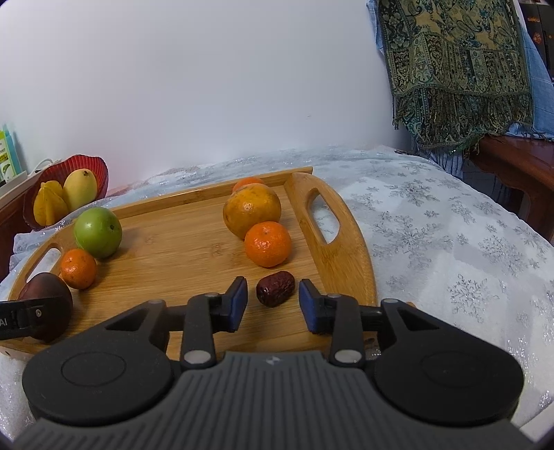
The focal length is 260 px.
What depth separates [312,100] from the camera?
578mm

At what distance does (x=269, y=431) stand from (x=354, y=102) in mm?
679

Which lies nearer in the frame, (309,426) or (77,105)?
(309,426)

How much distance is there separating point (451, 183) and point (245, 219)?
33.1 cm

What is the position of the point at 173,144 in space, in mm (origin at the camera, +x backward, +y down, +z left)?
(-592, -191, 254)

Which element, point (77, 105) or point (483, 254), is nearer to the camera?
point (483, 254)

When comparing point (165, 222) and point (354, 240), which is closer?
point (354, 240)

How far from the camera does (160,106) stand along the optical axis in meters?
0.541

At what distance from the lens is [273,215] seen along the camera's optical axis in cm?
22.0

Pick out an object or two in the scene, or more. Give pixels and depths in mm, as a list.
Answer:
- large orange (251, 209): 214 mm
- tangerine (267, 244): 192 mm
- patterned shawl (454, 69): 439 mm
- tray (194, 238): 257 mm

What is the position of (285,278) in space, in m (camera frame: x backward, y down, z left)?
(-0.170, 0.038, -0.007)

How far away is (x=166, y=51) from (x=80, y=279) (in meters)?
0.544

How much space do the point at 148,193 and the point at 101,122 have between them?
344 mm

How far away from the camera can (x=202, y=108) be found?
0.559 meters

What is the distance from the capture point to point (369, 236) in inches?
9.20

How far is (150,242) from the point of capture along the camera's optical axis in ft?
0.861

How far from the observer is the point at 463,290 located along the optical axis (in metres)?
0.159

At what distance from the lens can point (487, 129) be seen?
1.521 ft
